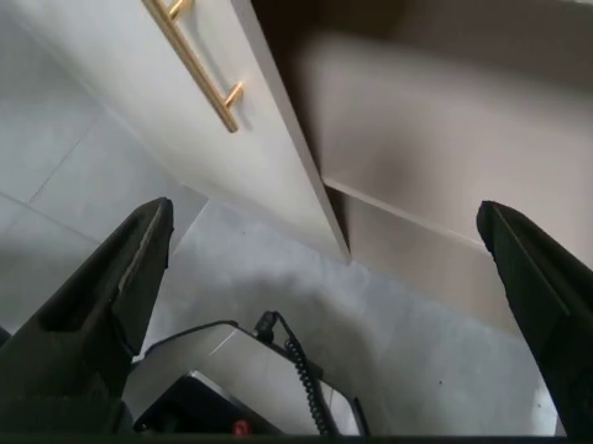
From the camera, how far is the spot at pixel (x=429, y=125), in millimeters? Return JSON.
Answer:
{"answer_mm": 515}
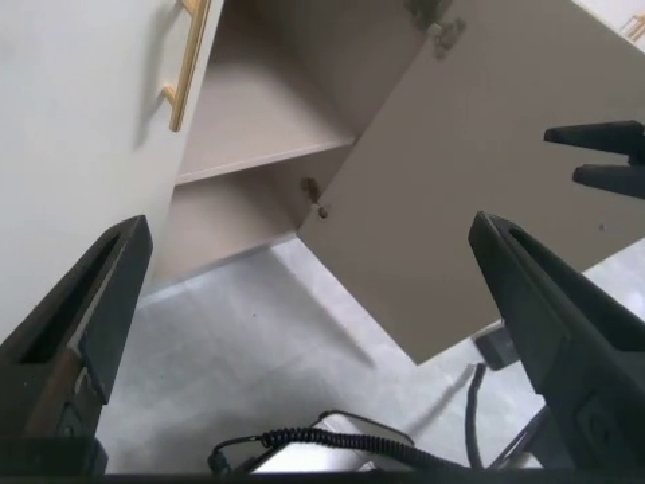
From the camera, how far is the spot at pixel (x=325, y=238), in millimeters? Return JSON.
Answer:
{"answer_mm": 988}
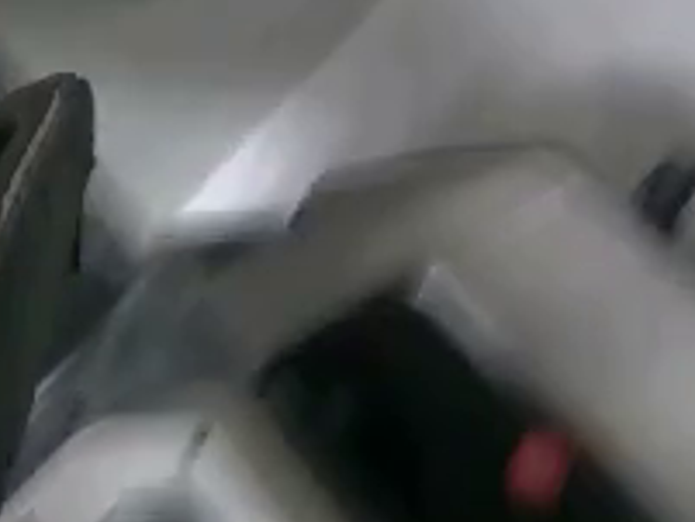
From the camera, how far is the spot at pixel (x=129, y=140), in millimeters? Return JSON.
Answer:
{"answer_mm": 912}
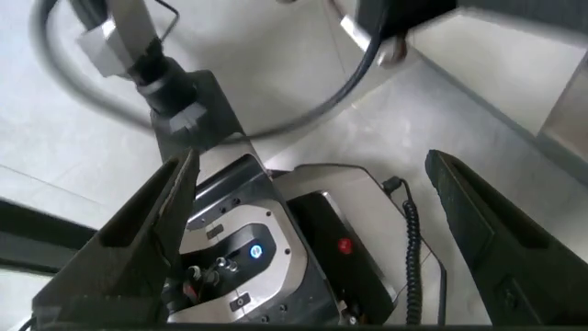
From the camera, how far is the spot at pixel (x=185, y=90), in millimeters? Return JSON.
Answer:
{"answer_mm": 512}
